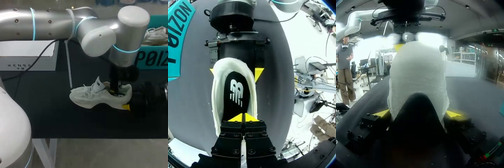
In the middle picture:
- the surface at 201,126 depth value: 7.5 inches
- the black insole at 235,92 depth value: 6.3 inches
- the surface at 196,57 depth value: 7.0 inches
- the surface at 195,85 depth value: 7.2 inches
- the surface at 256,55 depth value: 5.9 inches
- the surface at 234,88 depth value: 6.3 inches
